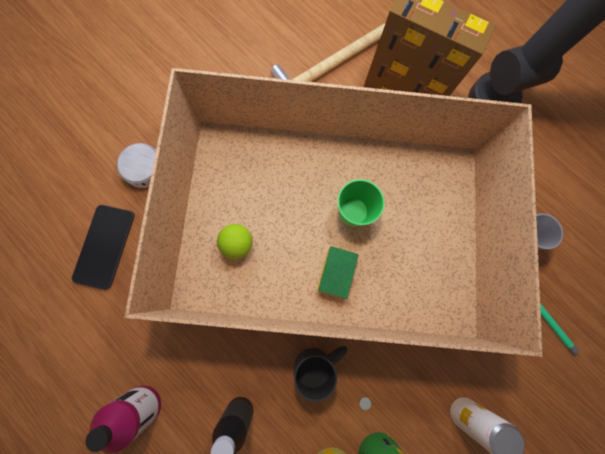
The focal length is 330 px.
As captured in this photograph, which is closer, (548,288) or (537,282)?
(537,282)

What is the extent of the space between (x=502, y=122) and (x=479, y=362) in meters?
0.451

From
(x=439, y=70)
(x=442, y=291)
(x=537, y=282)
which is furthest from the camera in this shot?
(x=442, y=291)

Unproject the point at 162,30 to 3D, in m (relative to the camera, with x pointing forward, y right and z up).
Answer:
(0.757, -0.318, 0.445)

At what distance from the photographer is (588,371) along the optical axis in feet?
2.107

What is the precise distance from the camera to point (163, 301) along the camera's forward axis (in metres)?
0.601

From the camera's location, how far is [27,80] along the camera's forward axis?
723 mm

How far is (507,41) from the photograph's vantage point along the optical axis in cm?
77.9

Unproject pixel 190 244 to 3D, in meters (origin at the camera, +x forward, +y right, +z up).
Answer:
(0.663, -0.223, -0.035)

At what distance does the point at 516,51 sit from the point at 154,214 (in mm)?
692

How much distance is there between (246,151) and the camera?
0.704 meters

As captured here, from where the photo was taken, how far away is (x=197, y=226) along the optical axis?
670 millimetres

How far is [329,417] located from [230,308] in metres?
0.271

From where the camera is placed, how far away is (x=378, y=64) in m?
0.663

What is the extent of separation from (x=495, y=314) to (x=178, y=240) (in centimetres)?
59.8

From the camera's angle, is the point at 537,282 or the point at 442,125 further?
the point at 442,125

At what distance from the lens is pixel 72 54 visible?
73.9 centimetres
